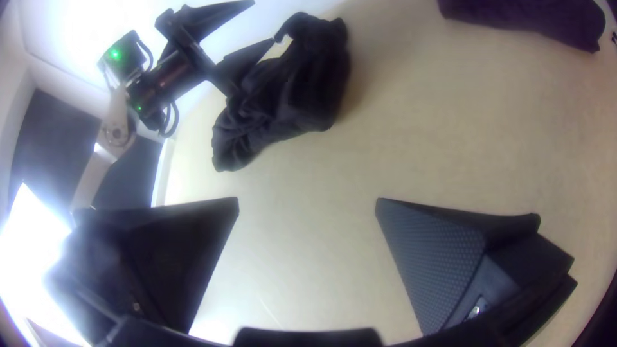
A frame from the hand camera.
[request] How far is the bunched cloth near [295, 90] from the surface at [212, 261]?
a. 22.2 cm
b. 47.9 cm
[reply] a
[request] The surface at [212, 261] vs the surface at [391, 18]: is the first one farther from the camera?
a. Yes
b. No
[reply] b
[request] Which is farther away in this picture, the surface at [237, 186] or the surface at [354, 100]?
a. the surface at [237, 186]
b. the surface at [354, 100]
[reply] a
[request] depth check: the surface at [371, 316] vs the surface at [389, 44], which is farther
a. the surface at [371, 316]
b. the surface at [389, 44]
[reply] b
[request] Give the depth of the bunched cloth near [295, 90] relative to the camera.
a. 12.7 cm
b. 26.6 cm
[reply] b
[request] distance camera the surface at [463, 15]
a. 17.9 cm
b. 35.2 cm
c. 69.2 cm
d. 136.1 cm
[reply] a
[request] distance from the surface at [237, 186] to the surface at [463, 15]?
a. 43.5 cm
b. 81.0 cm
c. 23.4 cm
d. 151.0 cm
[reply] a
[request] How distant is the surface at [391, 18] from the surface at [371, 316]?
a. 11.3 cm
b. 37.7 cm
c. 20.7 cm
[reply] b
